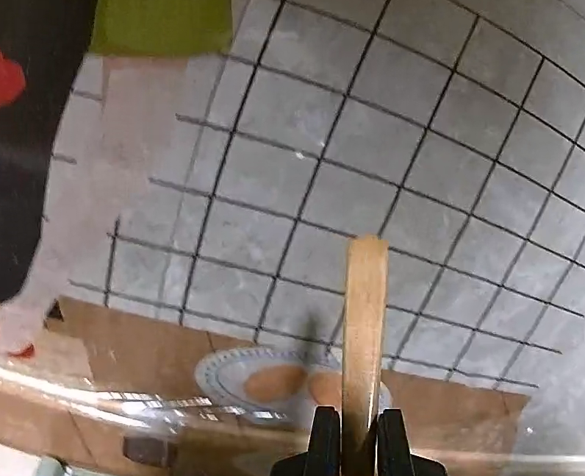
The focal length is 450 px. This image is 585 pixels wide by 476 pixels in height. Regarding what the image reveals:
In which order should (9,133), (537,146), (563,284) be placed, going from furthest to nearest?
(563,284) → (537,146) → (9,133)

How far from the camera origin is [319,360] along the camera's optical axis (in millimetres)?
241

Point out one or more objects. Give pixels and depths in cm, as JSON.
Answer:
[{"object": "wooden spoon", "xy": [363, 466], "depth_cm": 10.8}]

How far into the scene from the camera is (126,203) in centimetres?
19.9

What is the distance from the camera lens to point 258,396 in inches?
9.68

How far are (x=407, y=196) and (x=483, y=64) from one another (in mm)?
74

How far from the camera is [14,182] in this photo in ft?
0.62

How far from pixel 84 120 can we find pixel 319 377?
0.595 feet

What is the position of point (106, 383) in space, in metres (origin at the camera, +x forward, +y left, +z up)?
(0.233, 0.108, -0.078)

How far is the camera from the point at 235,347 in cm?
23.3

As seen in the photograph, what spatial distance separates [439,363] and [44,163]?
0.24 meters

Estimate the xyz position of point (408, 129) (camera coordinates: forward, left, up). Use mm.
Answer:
(197, -51, 50)

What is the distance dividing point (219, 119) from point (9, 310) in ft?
0.50

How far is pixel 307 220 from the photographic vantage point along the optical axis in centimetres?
21.0

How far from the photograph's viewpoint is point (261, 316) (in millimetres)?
227

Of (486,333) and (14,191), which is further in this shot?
(486,333)

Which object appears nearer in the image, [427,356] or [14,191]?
[14,191]

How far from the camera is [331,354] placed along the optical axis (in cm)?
24.0
